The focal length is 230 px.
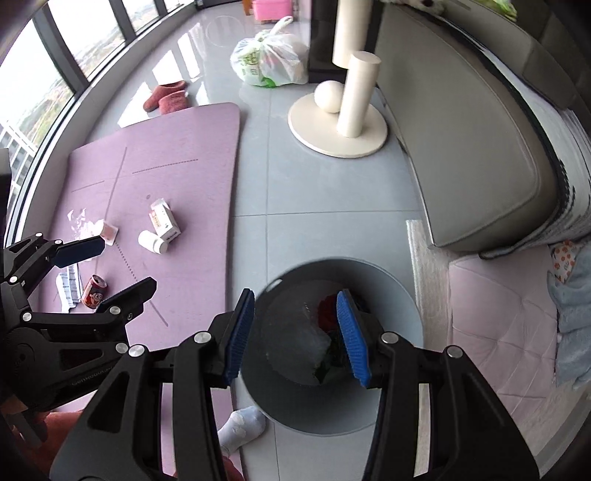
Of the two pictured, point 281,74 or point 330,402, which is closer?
point 330,402

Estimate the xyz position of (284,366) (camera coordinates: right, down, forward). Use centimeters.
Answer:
(-2.1, 27.3, 42.8)

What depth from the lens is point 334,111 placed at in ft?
2.140

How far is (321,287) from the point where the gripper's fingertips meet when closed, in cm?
36.6

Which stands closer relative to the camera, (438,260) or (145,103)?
(438,260)

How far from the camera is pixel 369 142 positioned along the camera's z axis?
0.638 m

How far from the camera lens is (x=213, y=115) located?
0.671 m

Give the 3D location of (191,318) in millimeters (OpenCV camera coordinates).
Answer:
(-253, 197, 488)

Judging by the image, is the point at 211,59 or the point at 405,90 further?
the point at 211,59

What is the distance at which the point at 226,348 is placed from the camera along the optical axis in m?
0.075

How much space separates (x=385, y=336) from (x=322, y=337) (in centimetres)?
41.6

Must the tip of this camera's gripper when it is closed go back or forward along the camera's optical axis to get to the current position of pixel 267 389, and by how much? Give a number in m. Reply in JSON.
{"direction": "forward", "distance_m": 0.142}

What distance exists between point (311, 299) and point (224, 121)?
2.047ft

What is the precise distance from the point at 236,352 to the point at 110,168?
965mm

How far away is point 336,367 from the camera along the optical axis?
434mm

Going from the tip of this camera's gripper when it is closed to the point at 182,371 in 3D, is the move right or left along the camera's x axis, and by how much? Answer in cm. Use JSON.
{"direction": "left", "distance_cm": 3.8}

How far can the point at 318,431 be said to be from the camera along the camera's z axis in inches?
7.57

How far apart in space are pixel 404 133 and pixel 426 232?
297mm

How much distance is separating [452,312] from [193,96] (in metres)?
1.205

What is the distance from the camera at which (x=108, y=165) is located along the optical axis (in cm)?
65.4

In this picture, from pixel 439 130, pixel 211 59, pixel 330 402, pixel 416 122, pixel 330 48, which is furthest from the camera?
pixel 211 59

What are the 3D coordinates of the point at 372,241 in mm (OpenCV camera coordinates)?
(197, 10, 558)

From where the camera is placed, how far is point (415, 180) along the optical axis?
0.537m

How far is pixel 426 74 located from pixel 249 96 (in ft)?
2.124

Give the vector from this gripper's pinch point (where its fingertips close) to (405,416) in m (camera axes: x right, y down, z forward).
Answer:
(0.030, 0.013, -0.086)

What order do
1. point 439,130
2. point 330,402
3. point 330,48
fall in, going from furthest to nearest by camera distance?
point 330,48 → point 439,130 → point 330,402

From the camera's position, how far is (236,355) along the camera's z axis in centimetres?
7.9
